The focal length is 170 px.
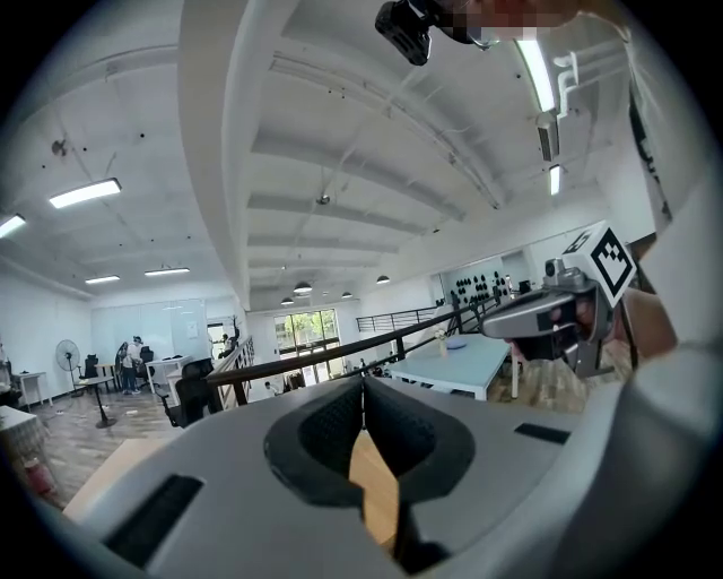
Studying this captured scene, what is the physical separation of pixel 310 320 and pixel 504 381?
692.2 cm

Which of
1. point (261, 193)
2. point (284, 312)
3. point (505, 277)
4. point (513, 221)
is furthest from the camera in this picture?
point (284, 312)

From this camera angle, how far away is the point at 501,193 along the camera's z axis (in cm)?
344.9

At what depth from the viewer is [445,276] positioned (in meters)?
6.954

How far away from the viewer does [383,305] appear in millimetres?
7480

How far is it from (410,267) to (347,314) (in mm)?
3435

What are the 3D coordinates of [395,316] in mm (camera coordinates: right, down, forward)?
(1470, 1052, 7115)

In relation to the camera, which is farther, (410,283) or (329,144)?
(410,283)

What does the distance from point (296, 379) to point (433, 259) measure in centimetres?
896.7

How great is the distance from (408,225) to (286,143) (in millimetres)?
4441

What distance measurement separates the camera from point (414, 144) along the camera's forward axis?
228.8cm

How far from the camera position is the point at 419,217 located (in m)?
5.088

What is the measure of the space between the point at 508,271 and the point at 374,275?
18.640ft

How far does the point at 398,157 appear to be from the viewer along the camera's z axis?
2585mm

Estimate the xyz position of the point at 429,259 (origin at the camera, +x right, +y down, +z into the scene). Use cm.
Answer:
(262.9, -122.3, 623.4)

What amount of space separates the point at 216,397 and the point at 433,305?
674.1 centimetres

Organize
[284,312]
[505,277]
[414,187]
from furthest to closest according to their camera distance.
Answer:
[284,312]
[505,277]
[414,187]

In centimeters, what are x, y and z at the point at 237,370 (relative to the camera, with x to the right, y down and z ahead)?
(-79.6, 51.0, 90.4)

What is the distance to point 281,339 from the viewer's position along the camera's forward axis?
22.619 ft

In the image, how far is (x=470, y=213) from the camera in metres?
4.973

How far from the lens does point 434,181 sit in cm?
333.0

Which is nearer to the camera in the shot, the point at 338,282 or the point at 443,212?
the point at 443,212

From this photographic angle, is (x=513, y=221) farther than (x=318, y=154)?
Yes
